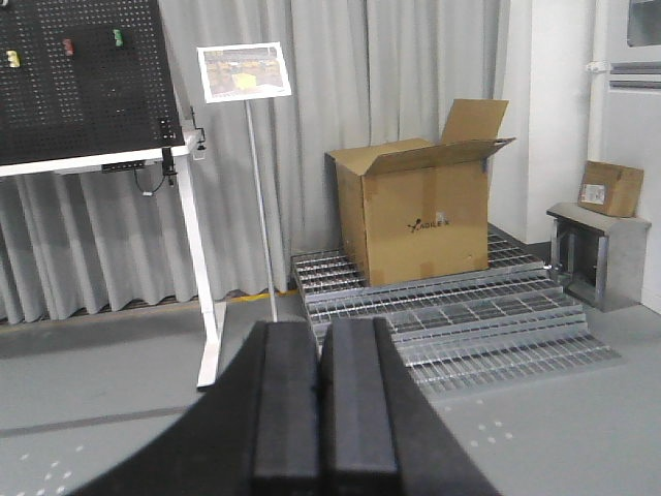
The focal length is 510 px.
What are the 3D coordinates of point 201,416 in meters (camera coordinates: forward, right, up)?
(0.081, -0.018, -0.030)

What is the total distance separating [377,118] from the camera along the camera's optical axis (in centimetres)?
244.9

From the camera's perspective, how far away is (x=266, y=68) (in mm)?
1768

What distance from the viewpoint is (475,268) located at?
203.1cm

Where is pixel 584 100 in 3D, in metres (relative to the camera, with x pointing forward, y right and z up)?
(2.378, 1.227, 0.573)

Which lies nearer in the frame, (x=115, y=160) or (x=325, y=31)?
(x=115, y=160)

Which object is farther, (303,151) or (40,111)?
(303,151)

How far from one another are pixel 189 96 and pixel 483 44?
4.400 ft

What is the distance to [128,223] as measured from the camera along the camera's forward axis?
2.315m

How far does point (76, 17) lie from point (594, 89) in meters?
2.050

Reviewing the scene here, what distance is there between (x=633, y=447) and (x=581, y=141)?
1508 millimetres

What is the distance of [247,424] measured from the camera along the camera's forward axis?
0.263 ft

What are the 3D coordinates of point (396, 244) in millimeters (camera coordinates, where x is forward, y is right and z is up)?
(1935, 295, -75)

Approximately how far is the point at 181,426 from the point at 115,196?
7.867 ft

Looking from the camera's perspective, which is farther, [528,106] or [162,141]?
[528,106]

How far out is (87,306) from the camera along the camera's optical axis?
240.0 cm

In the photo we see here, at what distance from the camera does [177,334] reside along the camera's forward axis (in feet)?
7.184

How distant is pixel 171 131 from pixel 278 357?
1590mm

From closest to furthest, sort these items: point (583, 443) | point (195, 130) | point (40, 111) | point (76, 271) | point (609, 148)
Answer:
point (583, 443) → point (40, 111) → point (195, 130) → point (609, 148) → point (76, 271)

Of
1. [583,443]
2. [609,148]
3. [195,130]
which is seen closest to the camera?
[583,443]

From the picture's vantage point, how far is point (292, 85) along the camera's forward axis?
233.3 centimetres

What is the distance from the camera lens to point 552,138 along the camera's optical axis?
2.420 metres

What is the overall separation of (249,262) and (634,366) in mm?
1591
